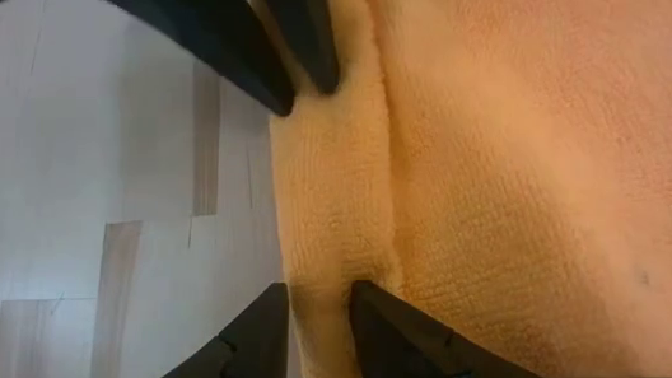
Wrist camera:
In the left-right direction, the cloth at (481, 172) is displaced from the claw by 4.1cm right.
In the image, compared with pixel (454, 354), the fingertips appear higher.
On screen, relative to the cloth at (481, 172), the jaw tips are lower.
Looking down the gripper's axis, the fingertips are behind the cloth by 0.6cm.
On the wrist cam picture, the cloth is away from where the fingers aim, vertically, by 3.2cm up.
